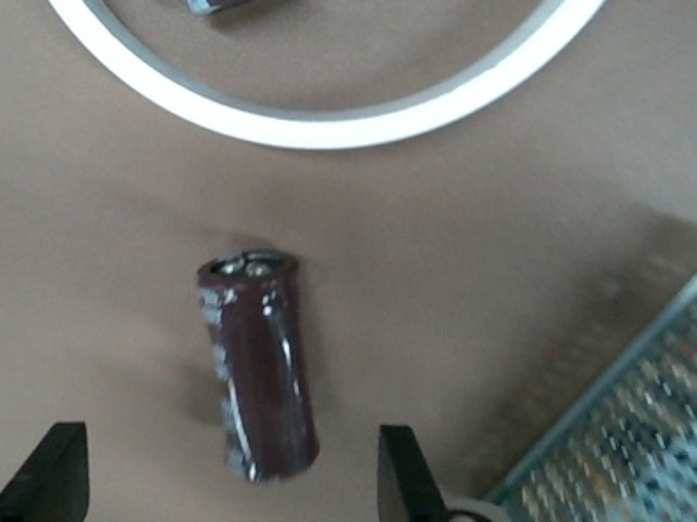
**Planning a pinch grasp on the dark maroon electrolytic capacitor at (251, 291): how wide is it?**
Best guess: 2.4cm.

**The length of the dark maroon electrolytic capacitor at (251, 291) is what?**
I'd say 6.5cm.

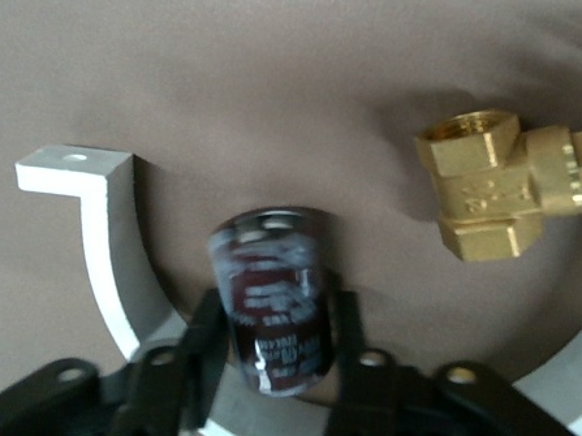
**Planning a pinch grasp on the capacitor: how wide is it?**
Best guess: 2.8cm.

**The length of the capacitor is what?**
I'd say 5.1cm.

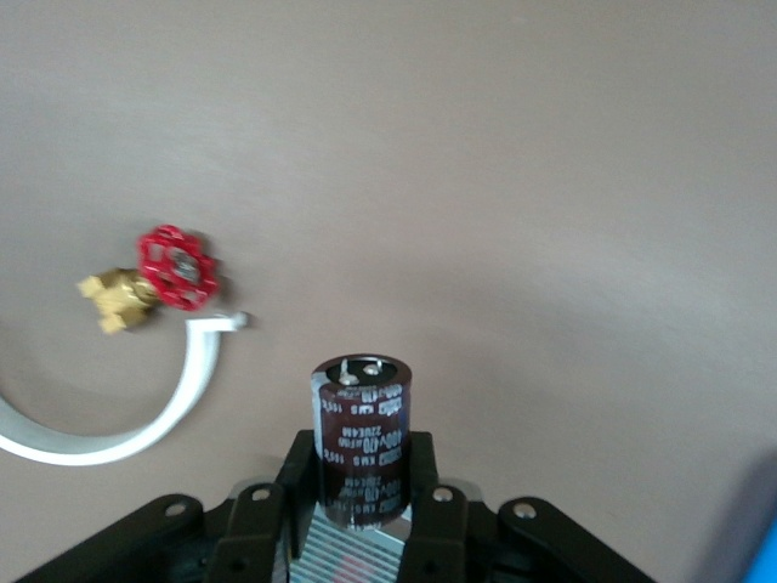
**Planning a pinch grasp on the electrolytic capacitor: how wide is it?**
Best guess: 2.8cm.

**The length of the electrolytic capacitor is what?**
I'd say 5.2cm.

